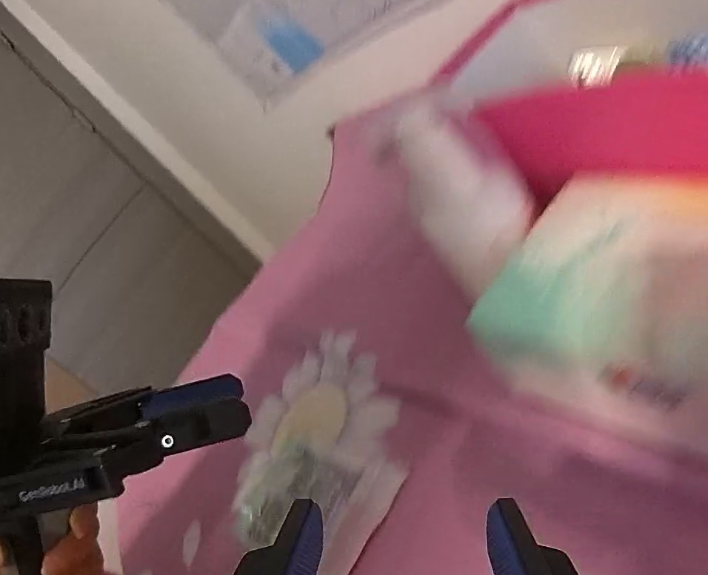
**Question:** Camera distance of point <368, 222>? A rough figure will do. Tell me briefly.
**Answer:** Close to 43 cm.

**Question:** What's the distance to point <227, 269> from the camera position? A rough figure will do. Tell me briefly.
**Answer:** Maybe 148 cm.

**Question:** which one closer to camera, point <608, 348> or point <146, 331>? Answer in a sentence.
**Answer:** It's point <608, 348>.

**Question:** So how far away from us is point <706, 434> in this picture? A rough figure will do. Answer in a sentence.
**Answer:** The depth is 9 cm.

**Question:** Is point <452, 510> or point <171, 567> the nearer one? Answer in a sentence.
**Answer:** Point <452, 510> is closer to the camera.

